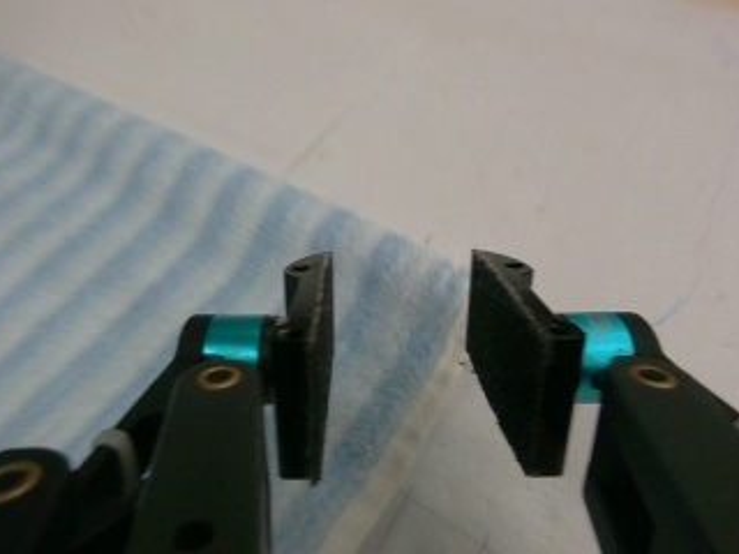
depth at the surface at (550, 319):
78 mm
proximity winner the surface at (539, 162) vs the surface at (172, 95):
The surface at (539, 162)
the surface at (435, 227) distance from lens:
167 mm
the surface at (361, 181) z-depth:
181 mm
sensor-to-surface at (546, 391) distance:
74 mm
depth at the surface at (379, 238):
165 mm
